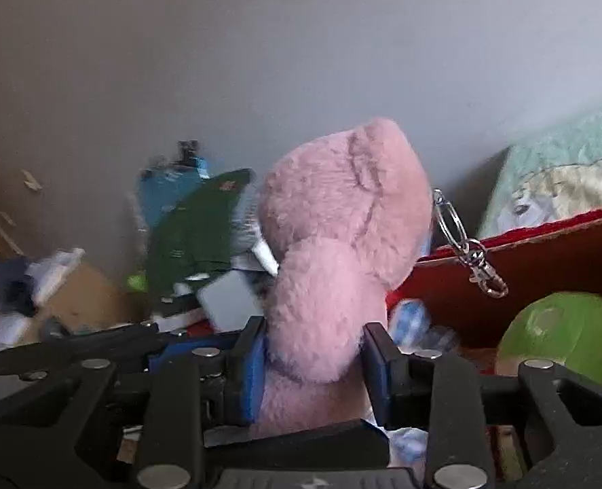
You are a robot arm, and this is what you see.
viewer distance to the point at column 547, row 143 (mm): 591
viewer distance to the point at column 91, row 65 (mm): 989
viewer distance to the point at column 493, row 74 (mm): 605
